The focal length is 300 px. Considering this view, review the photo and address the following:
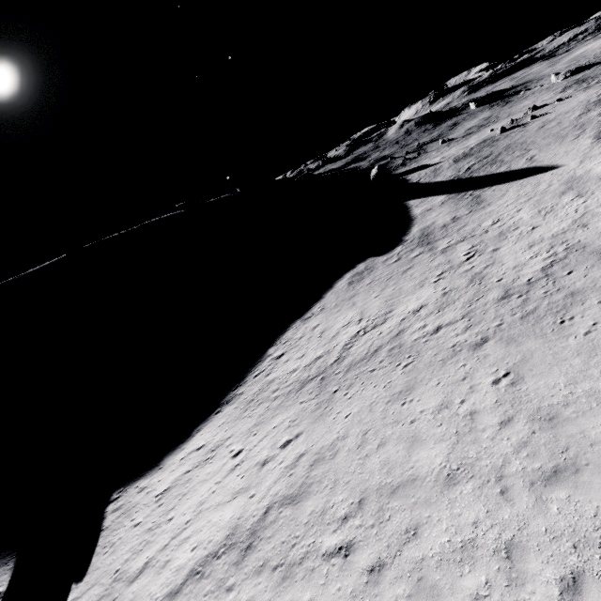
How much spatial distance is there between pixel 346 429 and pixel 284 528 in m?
4.33

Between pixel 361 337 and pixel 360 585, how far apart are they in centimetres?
1305

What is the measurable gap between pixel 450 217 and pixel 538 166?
1003 centimetres

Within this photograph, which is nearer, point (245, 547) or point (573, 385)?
point (573, 385)

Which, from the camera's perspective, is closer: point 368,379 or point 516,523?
point 516,523

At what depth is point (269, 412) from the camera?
59.4 feet

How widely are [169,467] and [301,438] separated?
10.2 meters

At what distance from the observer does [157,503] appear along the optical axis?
16.2 meters

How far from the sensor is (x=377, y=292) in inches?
966

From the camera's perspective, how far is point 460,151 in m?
54.2

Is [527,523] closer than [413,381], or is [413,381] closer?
[527,523]

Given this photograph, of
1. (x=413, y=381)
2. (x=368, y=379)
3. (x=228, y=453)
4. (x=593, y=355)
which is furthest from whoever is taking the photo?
(x=228, y=453)

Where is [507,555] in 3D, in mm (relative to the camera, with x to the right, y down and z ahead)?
(4659, 5737, 6762)

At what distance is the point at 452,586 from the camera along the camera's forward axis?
6809 mm

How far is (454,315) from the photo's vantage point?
16.3m

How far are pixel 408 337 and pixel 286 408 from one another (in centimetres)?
800

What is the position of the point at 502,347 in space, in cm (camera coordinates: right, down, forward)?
(830, 195, 1233)

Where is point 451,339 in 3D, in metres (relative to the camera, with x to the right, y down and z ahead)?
(7.33, 1.89, 14.61)

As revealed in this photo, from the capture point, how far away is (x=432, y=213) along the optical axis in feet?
122

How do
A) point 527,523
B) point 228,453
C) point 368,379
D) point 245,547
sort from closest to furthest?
point 527,523 < point 245,547 < point 368,379 < point 228,453

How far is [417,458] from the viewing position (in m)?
10.0

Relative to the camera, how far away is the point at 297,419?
15930 mm

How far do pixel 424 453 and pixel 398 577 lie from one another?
3.60 metres
